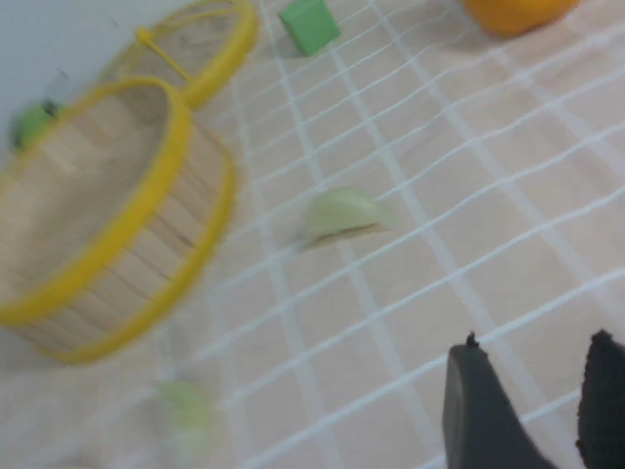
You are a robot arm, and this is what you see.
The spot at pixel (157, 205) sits 379 mm from the camera.
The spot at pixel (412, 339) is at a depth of 284 mm.
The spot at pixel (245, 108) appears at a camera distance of 508 mm.
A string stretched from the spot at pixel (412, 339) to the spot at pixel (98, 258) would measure 199 mm.
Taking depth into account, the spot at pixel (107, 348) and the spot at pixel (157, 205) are 111 mm apart.
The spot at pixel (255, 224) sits 403 mm from the camera.
